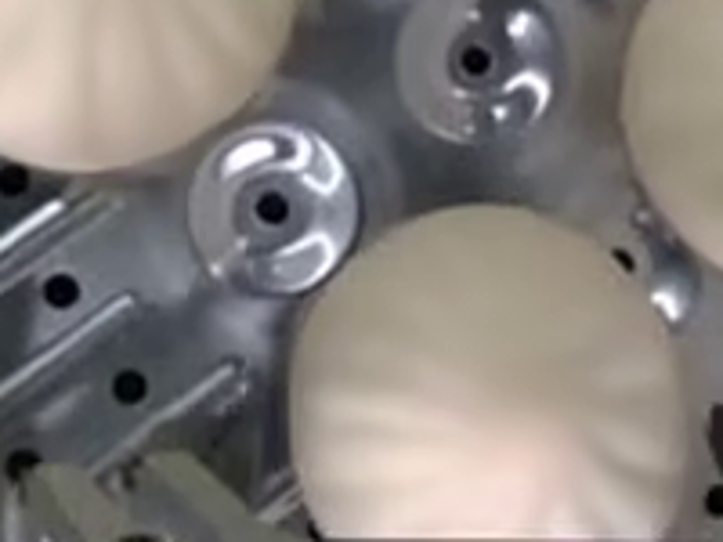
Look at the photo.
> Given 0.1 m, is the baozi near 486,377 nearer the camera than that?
Nope
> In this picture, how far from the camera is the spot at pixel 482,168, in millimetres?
240
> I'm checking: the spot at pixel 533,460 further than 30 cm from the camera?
Nope
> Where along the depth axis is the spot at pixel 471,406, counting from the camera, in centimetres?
19.3
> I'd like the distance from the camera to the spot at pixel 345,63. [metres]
0.237
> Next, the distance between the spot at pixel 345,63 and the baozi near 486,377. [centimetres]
7.7
